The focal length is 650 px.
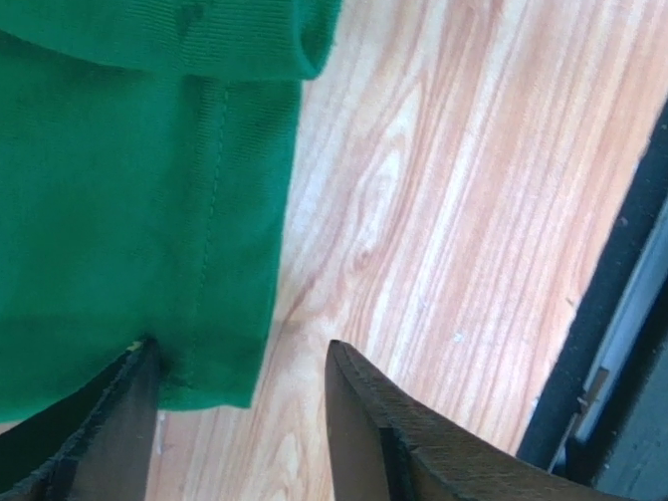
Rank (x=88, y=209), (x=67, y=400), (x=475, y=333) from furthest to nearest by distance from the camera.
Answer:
(x=475, y=333), (x=88, y=209), (x=67, y=400)

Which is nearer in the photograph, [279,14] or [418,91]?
[279,14]

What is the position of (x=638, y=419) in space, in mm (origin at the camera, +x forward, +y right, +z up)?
(232, 102, -58)

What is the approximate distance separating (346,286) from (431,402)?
52 mm

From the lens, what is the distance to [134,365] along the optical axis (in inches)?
4.72

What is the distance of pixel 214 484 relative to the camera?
0.17m

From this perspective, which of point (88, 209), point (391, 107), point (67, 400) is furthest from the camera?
point (391, 107)

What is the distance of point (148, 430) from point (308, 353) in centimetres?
5.0

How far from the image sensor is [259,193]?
137 mm

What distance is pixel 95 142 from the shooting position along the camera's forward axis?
0.12 meters

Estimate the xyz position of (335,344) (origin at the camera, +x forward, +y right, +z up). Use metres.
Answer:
(0.150, 0.000, -0.022)

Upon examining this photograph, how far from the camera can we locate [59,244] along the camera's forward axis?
0.13 meters

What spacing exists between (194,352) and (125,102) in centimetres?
5.9

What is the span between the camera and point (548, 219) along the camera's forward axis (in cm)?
18.1

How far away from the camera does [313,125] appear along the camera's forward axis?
0.471 feet

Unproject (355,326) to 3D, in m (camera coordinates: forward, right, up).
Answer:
(0.170, 0.005, -0.020)

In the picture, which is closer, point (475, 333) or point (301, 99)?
point (301, 99)

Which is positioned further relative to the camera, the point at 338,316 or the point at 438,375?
the point at 438,375

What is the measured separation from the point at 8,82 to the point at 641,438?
227 mm

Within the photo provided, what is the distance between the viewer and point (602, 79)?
170 millimetres

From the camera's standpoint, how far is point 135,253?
13.6 centimetres

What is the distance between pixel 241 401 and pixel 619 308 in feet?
0.45

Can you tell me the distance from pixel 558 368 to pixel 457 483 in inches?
6.61
